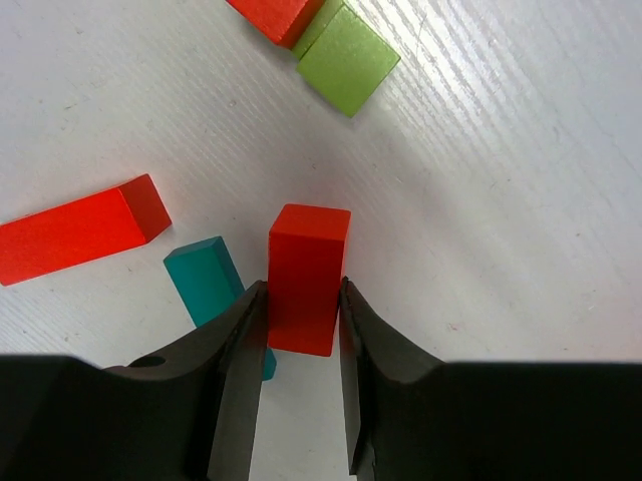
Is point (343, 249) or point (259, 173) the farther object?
point (259, 173)

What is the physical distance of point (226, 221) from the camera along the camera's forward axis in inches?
7.01

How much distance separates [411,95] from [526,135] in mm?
48

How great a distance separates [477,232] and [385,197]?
4.3 cm

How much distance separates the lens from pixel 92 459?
37 mm

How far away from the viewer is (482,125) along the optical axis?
0.503 ft

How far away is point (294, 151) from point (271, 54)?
0.124ft

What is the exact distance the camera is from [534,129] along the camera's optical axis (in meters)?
0.152

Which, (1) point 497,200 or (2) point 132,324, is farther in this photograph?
(2) point 132,324

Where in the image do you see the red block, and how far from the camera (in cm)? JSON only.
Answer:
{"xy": [306, 271], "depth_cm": 12.8}

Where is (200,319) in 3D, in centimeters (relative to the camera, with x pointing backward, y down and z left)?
(-18.5, 3.4, 5.7)

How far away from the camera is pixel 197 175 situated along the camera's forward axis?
17.1 centimetres

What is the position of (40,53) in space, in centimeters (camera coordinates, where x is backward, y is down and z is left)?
(-15.6, -7.8, 11.3)

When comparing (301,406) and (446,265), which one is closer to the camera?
(446,265)

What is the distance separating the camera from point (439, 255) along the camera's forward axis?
17.6 centimetres

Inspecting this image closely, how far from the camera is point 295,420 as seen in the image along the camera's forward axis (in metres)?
0.222

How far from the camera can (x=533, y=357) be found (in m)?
0.192

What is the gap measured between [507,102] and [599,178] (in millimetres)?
50
